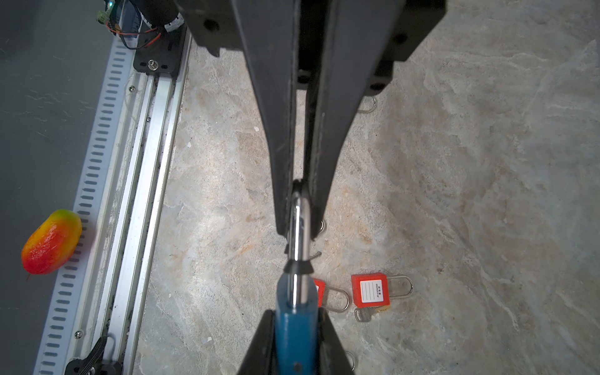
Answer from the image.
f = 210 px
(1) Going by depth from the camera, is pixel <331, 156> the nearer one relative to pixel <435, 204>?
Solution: yes
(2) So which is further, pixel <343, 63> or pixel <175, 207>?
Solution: pixel <175, 207>
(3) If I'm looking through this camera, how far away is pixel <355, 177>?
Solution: 33.5 centimeters
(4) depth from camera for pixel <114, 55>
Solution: 35.7 centimeters
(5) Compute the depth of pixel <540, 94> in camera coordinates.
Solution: 35.5 centimeters
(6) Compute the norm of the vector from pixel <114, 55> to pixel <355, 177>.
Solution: 44.7 centimeters
